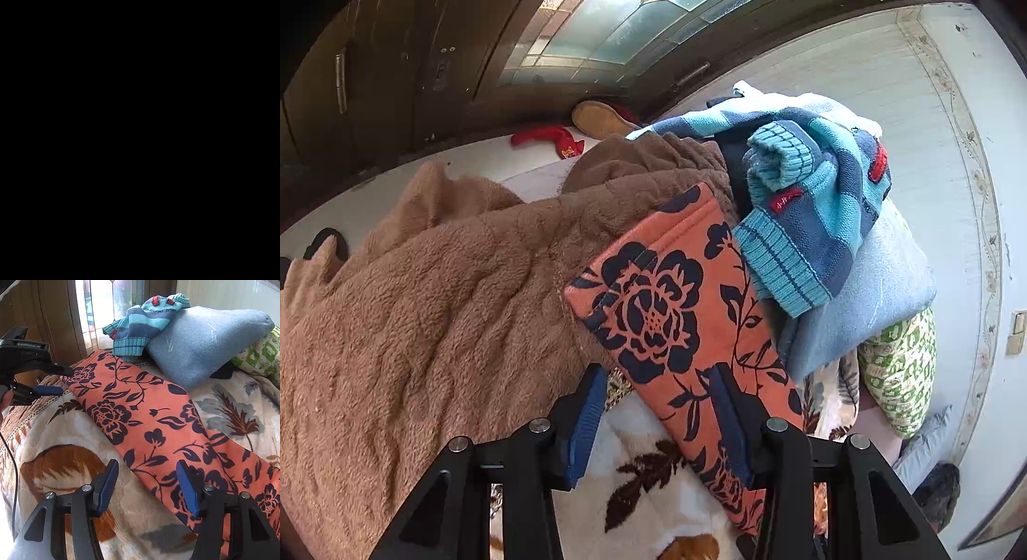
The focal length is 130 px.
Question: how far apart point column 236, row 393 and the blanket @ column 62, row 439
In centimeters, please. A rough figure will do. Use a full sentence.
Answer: Going straight from point column 236, row 393 to the blanket @ column 62, row 439 covers 31 centimetres.

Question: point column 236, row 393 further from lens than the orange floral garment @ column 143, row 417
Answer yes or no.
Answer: yes

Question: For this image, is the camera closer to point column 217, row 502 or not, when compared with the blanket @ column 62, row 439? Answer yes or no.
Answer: yes

